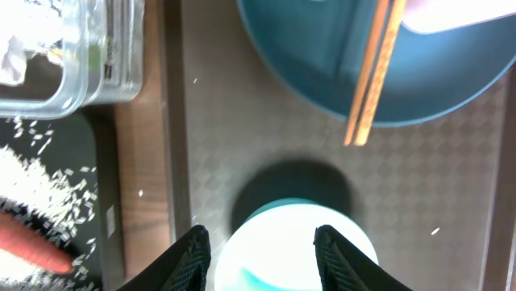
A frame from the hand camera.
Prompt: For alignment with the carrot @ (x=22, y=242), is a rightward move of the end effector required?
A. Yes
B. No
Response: B

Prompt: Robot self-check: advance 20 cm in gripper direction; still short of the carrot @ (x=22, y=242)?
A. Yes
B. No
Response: B

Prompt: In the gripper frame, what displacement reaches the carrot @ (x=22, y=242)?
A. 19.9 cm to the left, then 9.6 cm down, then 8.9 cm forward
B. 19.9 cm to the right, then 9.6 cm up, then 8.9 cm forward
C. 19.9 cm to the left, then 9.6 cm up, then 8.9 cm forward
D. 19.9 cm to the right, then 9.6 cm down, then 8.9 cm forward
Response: A

